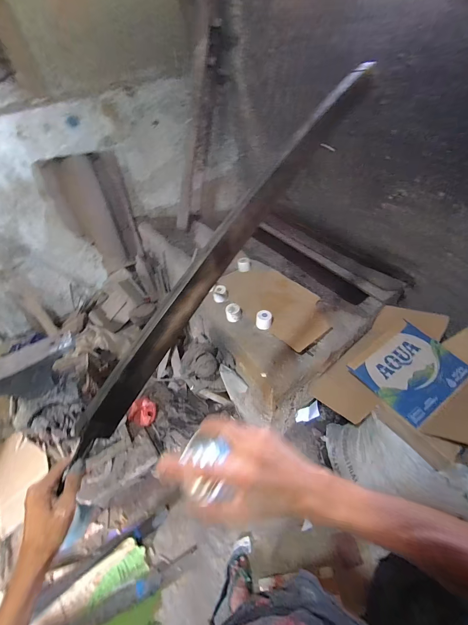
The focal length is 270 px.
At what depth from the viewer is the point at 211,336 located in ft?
4.743

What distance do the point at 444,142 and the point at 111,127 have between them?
1687 millimetres

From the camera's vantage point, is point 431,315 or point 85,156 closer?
point 431,315

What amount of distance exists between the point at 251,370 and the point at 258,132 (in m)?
1.618

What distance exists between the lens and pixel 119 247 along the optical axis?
1.859 meters

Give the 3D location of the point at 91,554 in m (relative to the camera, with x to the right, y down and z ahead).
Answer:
(-0.665, 1.129, 1.280)

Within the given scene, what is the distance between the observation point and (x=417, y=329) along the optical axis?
46.12 inches

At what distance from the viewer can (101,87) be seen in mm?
1471

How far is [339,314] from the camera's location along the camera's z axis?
4.051 ft

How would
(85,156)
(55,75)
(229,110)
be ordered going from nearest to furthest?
(55,75)
(85,156)
(229,110)

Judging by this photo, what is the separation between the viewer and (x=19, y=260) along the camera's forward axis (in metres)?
1.670

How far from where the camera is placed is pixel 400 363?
3.634ft

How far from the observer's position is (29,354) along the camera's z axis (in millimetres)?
1069

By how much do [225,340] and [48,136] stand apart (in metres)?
1.443

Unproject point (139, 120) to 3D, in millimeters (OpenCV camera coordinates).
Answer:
(-570, -1157, 1659)

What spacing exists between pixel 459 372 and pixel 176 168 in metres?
2.003

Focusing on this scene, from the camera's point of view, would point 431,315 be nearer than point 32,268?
Yes

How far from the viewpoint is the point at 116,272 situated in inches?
74.55

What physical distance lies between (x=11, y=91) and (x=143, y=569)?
2.295 metres

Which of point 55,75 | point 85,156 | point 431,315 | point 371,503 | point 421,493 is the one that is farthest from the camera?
point 85,156

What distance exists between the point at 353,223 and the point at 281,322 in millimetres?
861

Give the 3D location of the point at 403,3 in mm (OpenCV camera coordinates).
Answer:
(638, -1158, 1030)

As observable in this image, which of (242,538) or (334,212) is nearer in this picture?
(242,538)
